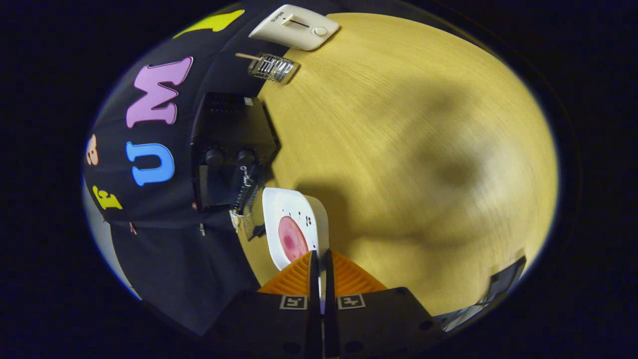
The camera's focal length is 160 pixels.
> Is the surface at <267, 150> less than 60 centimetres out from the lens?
Yes.
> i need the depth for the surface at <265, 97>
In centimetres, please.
Roughly 38.4 centimetres.
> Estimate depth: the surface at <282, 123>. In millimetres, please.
Roughly 336 millimetres.
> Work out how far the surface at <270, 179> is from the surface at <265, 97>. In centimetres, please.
Roughly 28.0 centimetres.
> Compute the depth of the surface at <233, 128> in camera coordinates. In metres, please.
Roughly 0.282 metres.
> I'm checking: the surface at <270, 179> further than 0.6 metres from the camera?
No.
